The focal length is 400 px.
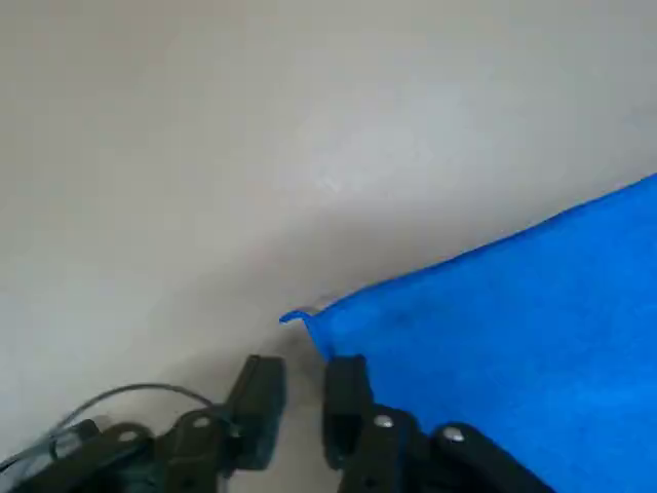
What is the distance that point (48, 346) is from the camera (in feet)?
0.83

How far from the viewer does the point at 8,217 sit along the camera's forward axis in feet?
0.81

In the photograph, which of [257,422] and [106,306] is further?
[106,306]

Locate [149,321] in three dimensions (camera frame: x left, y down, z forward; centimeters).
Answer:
(11.2, 4.4, 24.3)

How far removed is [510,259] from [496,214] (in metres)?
0.03

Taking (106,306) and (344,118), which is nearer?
(344,118)

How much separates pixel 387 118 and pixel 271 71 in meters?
0.07

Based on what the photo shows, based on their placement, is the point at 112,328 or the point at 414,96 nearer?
the point at 414,96

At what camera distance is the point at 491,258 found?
211 mm

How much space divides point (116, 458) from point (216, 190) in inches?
6.47

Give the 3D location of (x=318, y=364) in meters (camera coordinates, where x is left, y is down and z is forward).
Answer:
(0.008, 0.066, 0.232)

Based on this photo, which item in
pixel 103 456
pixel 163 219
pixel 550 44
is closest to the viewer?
pixel 103 456

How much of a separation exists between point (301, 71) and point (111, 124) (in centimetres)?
11.8

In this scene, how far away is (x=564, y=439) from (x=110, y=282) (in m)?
0.28

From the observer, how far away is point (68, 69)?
0.23 m

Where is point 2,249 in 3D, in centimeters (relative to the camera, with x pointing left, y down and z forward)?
(21.0, -0.1, 25.1)

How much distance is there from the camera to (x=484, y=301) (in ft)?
0.70

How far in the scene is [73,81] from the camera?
235 mm

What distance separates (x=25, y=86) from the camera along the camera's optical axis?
23.9 centimetres

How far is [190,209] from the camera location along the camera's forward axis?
0.23 m

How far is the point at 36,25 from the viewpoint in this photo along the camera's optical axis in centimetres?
23.5

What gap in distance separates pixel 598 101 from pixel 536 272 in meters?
0.09

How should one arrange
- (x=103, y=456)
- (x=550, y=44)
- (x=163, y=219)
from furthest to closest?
(x=163, y=219)
(x=550, y=44)
(x=103, y=456)
